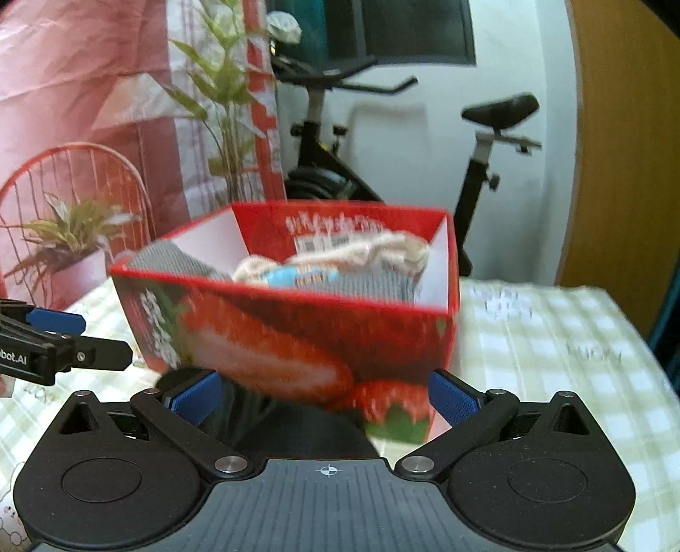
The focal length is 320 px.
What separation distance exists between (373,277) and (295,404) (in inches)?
4.32

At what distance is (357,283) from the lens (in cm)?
22.0

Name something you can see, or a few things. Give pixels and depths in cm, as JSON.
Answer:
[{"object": "exercise bike", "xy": [488, 140], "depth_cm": 74.1}]

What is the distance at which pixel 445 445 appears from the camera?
62mm

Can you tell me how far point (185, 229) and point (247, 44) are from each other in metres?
0.779

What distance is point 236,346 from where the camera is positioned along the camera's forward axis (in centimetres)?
23.3

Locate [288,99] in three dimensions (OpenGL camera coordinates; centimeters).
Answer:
(-15.7, 83.8, -114.5)

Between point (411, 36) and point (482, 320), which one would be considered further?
point (411, 36)

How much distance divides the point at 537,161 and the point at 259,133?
98.5 cm

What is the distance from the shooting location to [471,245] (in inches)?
46.65

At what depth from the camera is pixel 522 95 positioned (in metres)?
0.582

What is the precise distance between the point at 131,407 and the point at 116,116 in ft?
2.366

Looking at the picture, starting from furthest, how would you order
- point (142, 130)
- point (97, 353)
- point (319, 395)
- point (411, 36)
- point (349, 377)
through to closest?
1. point (411, 36)
2. point (142, 130)
3. point (319, 395)
4. point (349, 377)
5. point (97, 353)

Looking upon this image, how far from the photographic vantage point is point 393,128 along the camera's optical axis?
111.9 centimetres

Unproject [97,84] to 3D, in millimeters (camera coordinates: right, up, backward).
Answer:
(-483, 453, -421)

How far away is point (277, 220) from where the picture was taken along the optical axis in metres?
0.422

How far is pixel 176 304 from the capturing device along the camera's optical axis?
0.778 feet

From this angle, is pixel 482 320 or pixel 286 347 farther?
pixel 482 320
